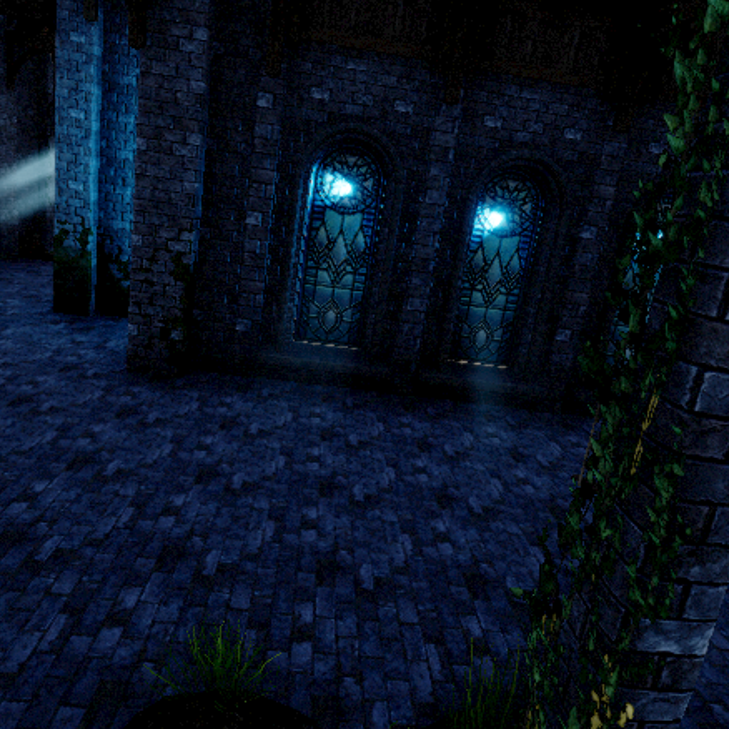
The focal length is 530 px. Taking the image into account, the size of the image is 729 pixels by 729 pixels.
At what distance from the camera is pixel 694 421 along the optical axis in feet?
7.46

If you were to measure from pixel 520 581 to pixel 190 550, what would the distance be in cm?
334

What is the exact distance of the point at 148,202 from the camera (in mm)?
8514

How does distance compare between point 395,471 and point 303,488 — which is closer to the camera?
point 303,488

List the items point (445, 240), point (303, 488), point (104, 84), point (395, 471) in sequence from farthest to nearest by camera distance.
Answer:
point (104, 84) > point (445, 240) > point (395, 471) > point (303, 488)

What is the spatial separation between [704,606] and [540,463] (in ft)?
19.6

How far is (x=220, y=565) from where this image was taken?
17.0 ft

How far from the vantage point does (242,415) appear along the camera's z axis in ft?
27.6

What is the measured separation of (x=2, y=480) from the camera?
19.4 feet

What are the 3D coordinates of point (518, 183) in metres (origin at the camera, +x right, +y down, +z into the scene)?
(2.84, -3.36, 9.67)

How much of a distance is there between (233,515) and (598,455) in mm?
4272

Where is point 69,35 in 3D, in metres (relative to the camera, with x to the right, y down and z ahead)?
(-6.07, -6.77, 10.38)

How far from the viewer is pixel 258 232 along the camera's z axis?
9197 mm

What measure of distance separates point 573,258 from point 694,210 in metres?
8.00

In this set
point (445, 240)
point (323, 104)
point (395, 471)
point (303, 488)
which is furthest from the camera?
point (445, 240)

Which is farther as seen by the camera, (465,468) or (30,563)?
(465,468)

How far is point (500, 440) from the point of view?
9.03 metres

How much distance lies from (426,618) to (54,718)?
2.92m

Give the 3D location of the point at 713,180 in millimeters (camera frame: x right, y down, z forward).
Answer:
(1365, -726, 2063)

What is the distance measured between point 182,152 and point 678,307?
8.05m

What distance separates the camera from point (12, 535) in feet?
16.8

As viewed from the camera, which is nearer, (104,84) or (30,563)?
(30,563)

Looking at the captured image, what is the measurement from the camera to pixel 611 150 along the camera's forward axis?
9164mm
